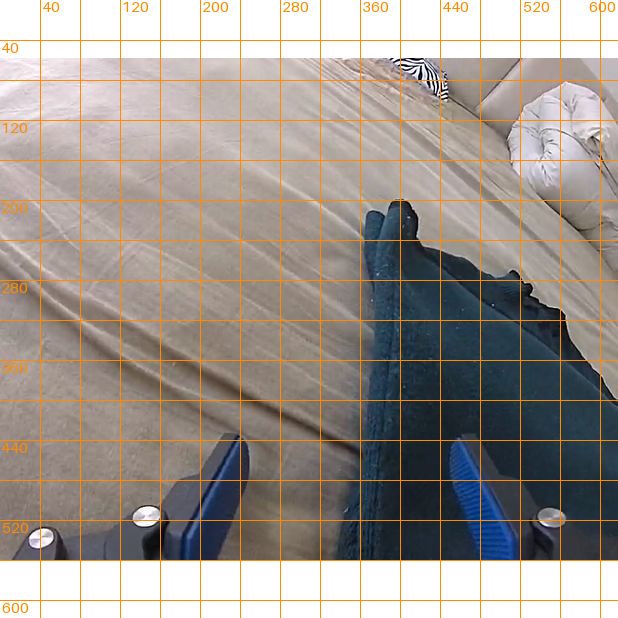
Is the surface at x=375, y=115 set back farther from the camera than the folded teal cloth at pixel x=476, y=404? Yep.
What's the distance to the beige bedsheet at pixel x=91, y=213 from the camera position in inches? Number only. 6.4
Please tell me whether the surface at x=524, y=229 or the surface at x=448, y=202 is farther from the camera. surface at x=524, y=229
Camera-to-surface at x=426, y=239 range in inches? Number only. 13.6
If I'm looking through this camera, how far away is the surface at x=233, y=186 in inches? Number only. 9.1
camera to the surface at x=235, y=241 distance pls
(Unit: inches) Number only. 8.0
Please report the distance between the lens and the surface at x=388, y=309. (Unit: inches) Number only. 8.5
